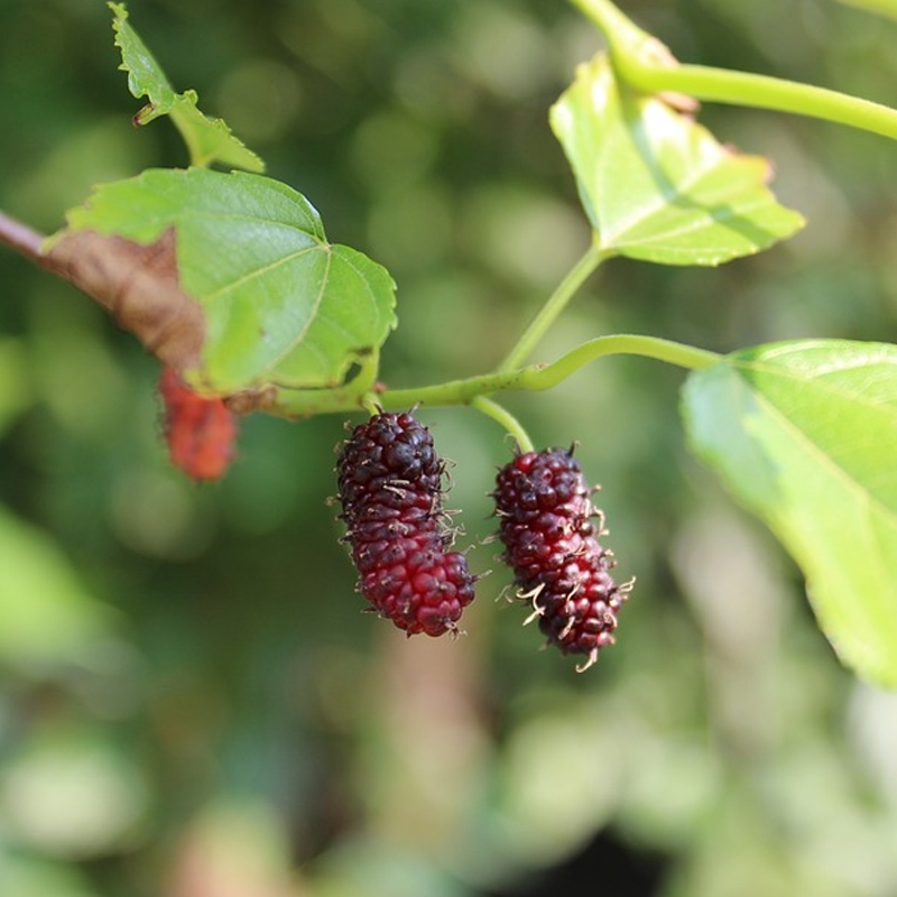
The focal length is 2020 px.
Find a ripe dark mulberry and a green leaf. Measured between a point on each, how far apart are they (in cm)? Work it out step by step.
Ripe dark mulberry: at (557, 552), depth: about 22.4 cm
Green leaf: at (242, 276), depth: about 20.5 cm
Gap in the image plane: about 4.4 cm
Depth gap = 22.4 - 20.5 = 1.9 cm
Distance = sqrt(gap in the image plane^2 + depth gap^2) = sqrt(4.4^2 + 1.9^2) = 4.8 cm
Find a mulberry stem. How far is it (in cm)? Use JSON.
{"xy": [505, 421], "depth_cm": 22.7}
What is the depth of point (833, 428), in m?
0.21
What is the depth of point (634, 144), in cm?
27.9
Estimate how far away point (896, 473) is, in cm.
20.6
